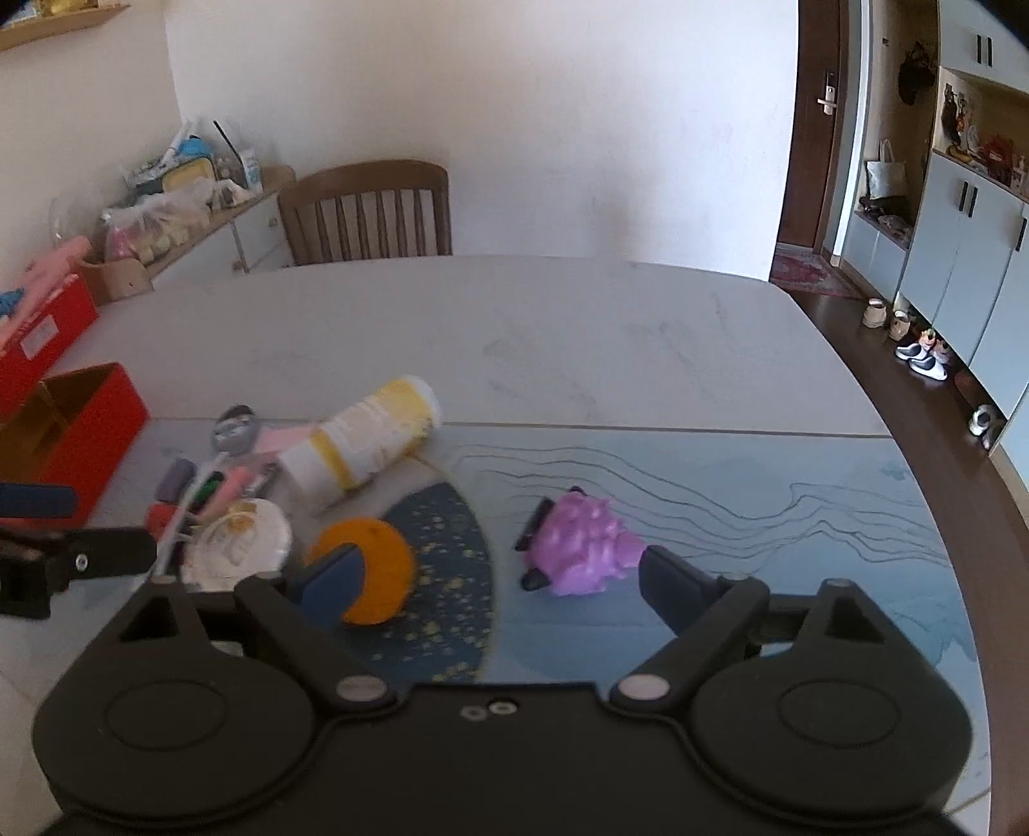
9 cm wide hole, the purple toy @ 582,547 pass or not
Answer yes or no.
Yes
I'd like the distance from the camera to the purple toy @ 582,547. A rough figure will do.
Roughly 21 cm
